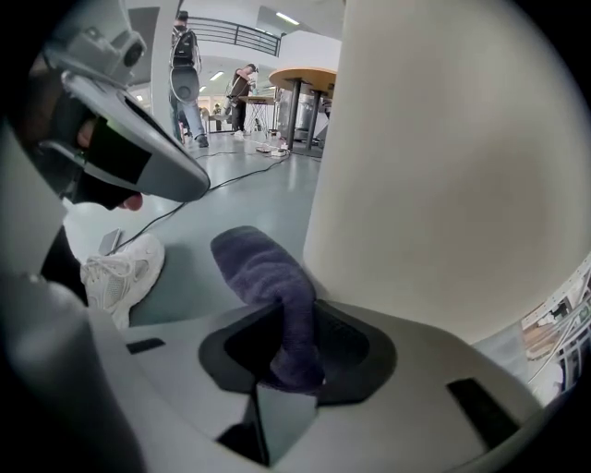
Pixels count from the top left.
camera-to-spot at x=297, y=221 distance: 42.5 cm
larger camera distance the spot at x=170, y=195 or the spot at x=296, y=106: The spot at x=296, y=106
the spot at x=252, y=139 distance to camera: 194.7 cm
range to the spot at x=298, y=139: 217.5 cm
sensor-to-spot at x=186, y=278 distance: 22.2 cm
